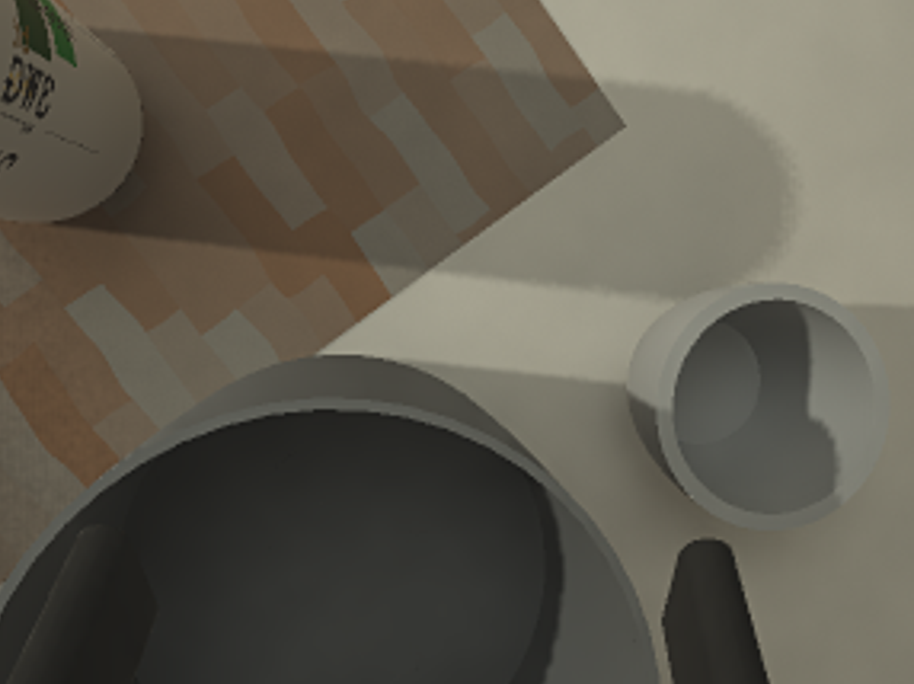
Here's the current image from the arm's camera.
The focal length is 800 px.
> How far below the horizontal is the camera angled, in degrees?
81
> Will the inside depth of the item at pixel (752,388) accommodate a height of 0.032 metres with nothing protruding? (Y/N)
Y
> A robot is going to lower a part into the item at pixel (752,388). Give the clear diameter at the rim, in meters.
0.063
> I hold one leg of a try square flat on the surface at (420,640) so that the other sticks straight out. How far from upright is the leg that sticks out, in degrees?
0
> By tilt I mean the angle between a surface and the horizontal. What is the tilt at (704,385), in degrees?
0
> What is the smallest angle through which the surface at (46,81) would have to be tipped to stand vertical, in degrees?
0
